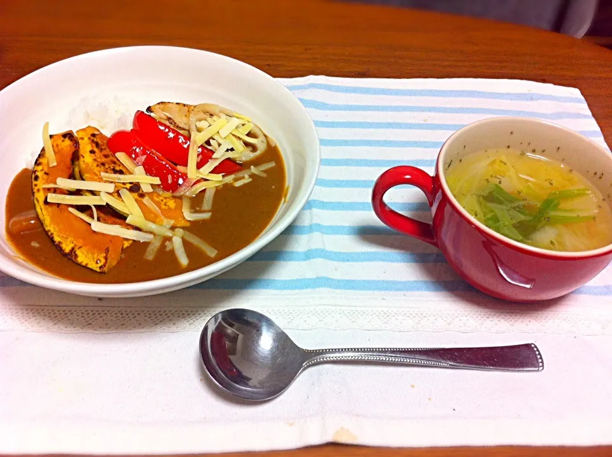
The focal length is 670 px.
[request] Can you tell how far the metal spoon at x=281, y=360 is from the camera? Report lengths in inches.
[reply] 13.1
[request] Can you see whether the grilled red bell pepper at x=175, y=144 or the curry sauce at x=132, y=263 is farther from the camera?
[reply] grilled red bell pepper
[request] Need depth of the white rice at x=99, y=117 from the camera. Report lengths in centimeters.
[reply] 42.8
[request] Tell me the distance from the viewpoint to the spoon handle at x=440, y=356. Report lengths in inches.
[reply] 13.2
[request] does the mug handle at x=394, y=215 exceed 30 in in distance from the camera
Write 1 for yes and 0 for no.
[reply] 0
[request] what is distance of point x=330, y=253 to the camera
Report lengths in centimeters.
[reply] 38.8
